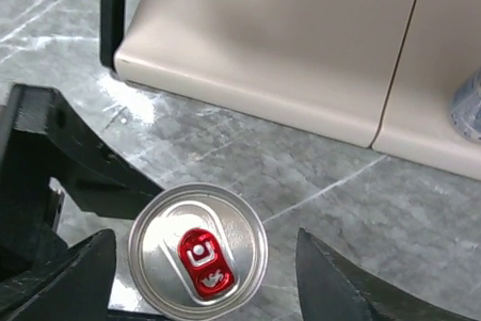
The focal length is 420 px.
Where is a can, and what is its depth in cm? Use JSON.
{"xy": [196, 246], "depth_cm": 15.8}
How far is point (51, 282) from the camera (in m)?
0.096
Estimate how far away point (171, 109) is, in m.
0.378
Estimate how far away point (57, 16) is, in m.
0.409
